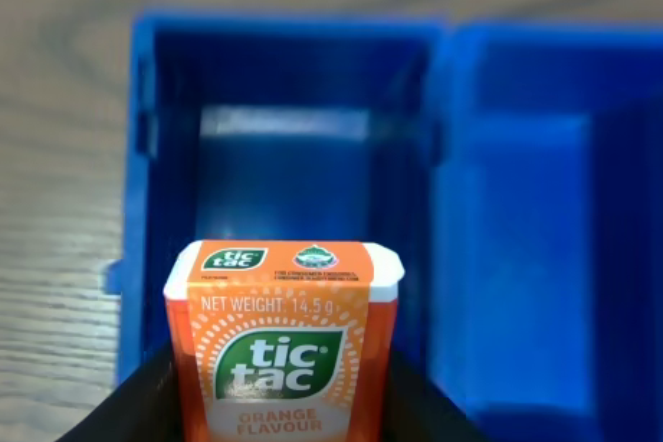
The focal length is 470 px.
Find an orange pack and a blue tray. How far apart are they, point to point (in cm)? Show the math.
Orange pack: pixel (284, 304), depth ≈ 6.9 cm
Blue tray: pixel (325, 128), depth ≈ 21.3 cm
Difference in the image plane ≈ 5.2 cm
Depth difference = 21.3 − 6.9 = 14.4 cm
Distance = √(difference in the image plane² + depth difference²) = √(5.2² + 14.4²) = 15.3 cm
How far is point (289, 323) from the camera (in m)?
0.069
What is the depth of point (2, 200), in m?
0.216
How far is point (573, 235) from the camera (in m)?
0.211
